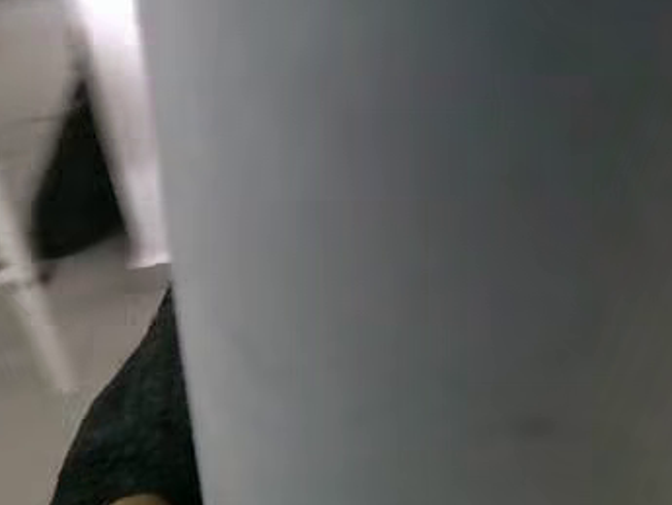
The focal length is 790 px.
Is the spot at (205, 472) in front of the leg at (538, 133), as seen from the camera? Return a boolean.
false
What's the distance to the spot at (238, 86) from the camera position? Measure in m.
roughly 0.045m
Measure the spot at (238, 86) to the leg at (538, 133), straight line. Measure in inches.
roughly 0.7in
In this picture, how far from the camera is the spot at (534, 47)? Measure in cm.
roughly 3.9cm
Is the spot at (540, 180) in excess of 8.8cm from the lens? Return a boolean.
false
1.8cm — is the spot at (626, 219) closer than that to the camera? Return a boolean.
false
